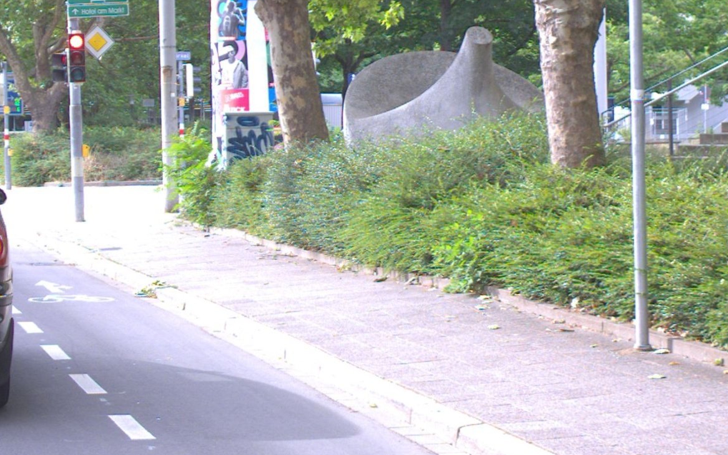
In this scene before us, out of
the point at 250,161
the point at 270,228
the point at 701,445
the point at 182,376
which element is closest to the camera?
the point at 701,445

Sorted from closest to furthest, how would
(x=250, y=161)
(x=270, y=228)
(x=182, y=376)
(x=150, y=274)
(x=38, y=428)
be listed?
(x=38, y=428)
(x=182, y=376)
(x=150, y=274)
(x=270, y=228)
(x=250, y=161)

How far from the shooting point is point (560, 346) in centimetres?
1377

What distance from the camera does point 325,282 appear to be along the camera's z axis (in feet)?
65.1

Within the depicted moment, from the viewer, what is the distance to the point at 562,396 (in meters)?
11.6

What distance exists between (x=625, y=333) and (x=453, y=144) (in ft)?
21.5

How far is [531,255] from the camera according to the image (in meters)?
15.9

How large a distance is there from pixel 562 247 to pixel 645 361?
255 centimetres

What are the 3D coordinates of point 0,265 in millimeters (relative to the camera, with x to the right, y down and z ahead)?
(-1846, 194, 10842)

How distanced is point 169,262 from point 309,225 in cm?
165

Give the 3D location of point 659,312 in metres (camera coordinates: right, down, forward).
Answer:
(1.82, 0.52, 13.20)

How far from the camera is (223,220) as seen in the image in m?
29.3

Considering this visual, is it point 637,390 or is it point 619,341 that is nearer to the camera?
point 637,390

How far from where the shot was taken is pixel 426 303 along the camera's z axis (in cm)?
1654

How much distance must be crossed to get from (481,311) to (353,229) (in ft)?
16.1

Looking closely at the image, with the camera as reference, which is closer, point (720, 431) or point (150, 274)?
point (720, 431)

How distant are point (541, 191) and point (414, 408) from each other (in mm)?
5230

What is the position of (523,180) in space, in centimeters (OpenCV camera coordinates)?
(143, -42, 1927)

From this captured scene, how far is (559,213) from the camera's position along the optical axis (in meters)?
16.1

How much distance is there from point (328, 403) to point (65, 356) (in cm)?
290

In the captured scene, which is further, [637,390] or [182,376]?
[182,376]

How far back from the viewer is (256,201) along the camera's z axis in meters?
26.4

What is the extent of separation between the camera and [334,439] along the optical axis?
35.6 feet
